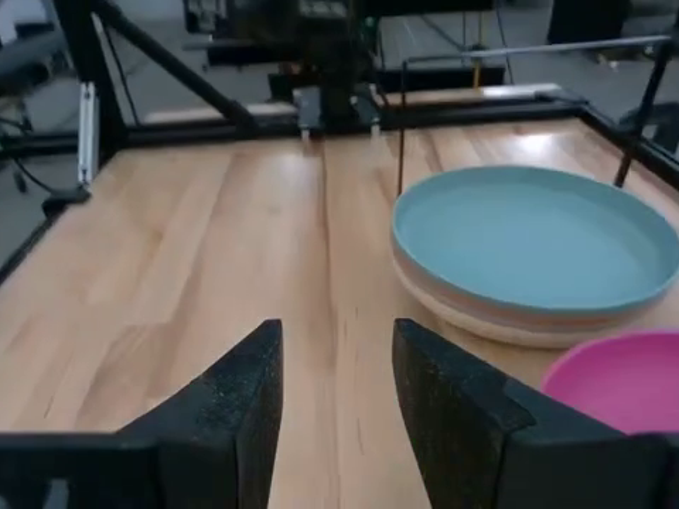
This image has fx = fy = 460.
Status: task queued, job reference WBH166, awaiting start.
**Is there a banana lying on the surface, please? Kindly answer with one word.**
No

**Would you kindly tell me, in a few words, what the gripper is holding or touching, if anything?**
Nothing, it is empty.

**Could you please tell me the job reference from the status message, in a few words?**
WBH166

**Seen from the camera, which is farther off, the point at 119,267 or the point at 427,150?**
point at 427,150

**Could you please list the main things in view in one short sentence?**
There is a stack of plates with a light blue one on top, a pink plate, a wooden table, a black frame and two dark gripper fingers.

